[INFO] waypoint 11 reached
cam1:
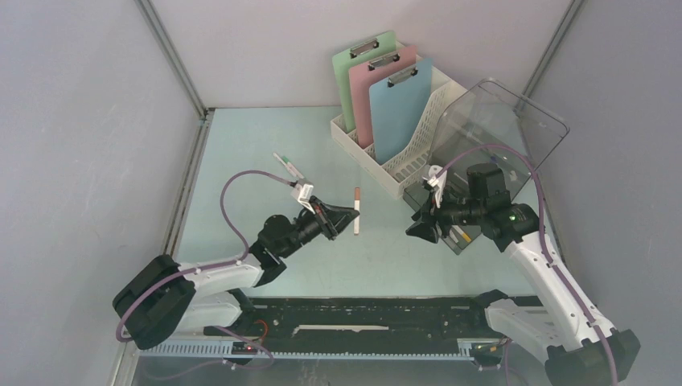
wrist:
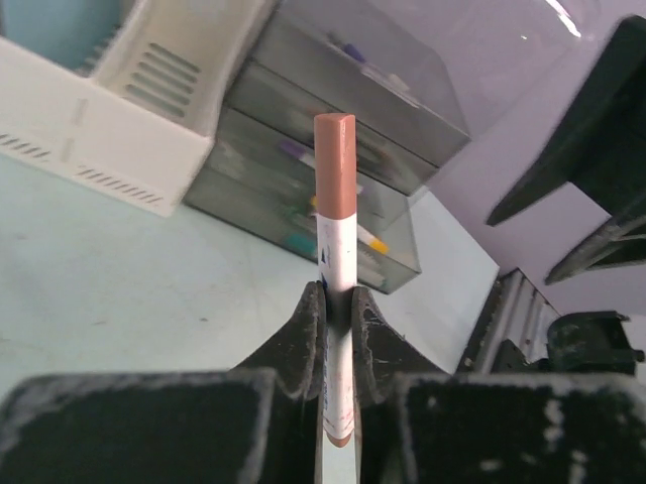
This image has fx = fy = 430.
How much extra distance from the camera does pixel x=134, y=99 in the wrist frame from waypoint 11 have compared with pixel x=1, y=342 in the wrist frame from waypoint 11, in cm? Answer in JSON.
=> {"estimate_cm": 17.7}
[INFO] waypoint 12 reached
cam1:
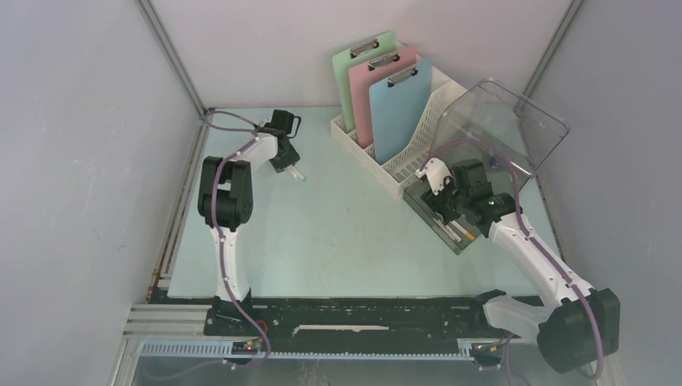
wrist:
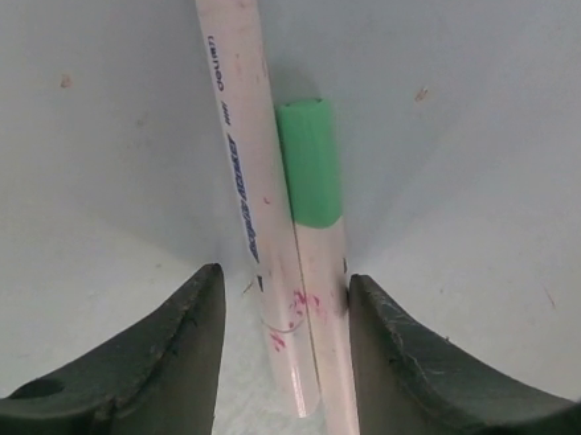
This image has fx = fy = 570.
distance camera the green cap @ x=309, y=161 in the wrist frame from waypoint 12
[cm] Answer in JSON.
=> {"estimate_cm": 13.4}
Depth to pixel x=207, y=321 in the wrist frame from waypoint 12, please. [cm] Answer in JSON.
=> {"estimate_cm": 11.8}
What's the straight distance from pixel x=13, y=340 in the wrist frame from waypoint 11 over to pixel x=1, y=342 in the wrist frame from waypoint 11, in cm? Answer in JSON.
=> {"estimate_cm": 0.5}
